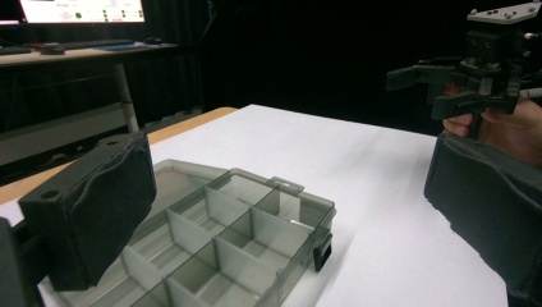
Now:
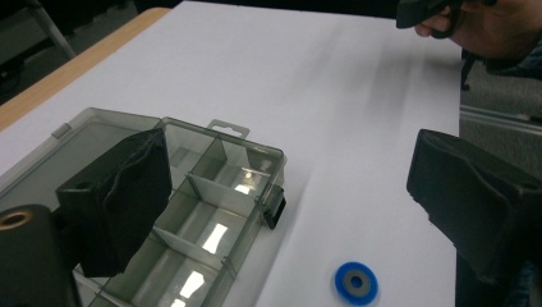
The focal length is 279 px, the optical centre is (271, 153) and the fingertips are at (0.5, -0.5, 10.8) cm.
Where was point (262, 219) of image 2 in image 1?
[311, 256]
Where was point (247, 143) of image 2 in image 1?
[302, 195]
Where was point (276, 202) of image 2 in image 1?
[325, 244]
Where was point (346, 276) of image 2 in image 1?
out of view
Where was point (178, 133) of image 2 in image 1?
[241, 184]
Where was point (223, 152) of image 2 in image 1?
[277, 204]
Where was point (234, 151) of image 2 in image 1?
[289, 204]
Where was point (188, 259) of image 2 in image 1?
[235, 284]
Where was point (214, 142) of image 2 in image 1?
[272, 192]
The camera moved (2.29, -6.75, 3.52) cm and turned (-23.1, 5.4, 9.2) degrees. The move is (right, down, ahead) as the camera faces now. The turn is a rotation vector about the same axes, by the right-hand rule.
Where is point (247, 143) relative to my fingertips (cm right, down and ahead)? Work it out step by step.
Match in image 1: (302, 195)
Lens distortion: small
With the camera's turn undone = (302, 195) rotated by (23.1, -5.4, -9.2) degrees = (273, 78)
Shift in y = 78 - 143 = -65 px
Pixels from centre = 78 - 153 = -75 px
Depth = (focal length · move down - pixels from centre · move ahead) / shift = (279 · (-6.75) - (-75) · 3.52) / (-65) = (-1883.25 - (-264)) / (-65) = -1619.25 / (-65) = 24.9 cm
Right of the camera = (x - centre x) · depth / focal length = (247 - 271) · 24.9 / 279 = -2.1 cm
Down from the camera = (y - centre y) · depth / focal length = (143 - 153) · 24.9 / 279 = -0.9 cm
Offset = (right, down, depth) - fingertips = (-2.1, -0.9, 24.9) - (0.5, -0.5, 10.8) = (-2.6, -0.4, 14.1) cm
Is that point where the fingertips would close? no
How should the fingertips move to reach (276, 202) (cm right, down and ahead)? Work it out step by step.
Match in image 1: (325, 244)
Lens distortion: small
With the camera's turn undone = (325, 244) rotated by (23.1, -5.4, -9.2) degrees = (301, 121)
Shift in y = 121 - 202 = -81 px
Pixels from centre = 121 - 153 = -32 px
Depth = (focal length · move down - pixels from centre · move ahead) / shift = (279 · (-6.75) - (-32) · 3.52) / (-81) = (-1883.25 - (-112.64)) / (-81) = -1770.61 / (-81) = 21.9 cm
Right of the camera = (x - centre x) · depth / focal length = (276 - 271) · 21.9 / 279 = 0.4 cm
Down from the camera = (y - centre y) · depth / focal length = (202 - 153) · 21.9 / 279 = 3.8 cm
Offset = (right, down, depth) - fingertips = (0.4, 3.8, 21.9) - (0.5, -0.5, 10.8) = (-0.1, 4.3, 11.1) cm
Is that point where the fingertips would close? no
